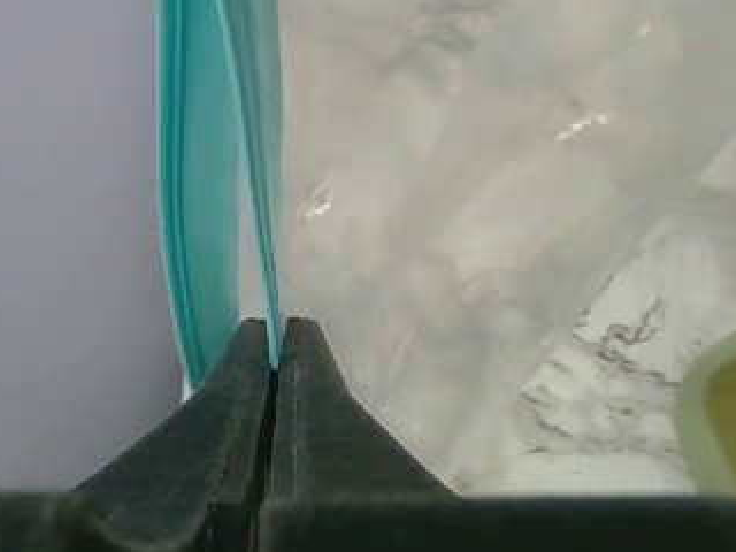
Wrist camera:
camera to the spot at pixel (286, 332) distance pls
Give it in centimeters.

13.5 cm

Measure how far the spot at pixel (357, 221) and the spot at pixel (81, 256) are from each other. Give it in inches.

11.3 in

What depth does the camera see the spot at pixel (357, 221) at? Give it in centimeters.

49.1 cm

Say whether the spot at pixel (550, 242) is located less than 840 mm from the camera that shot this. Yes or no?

yes

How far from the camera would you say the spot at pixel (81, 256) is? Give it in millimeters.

681 mm

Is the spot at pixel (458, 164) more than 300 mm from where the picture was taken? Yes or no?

yes

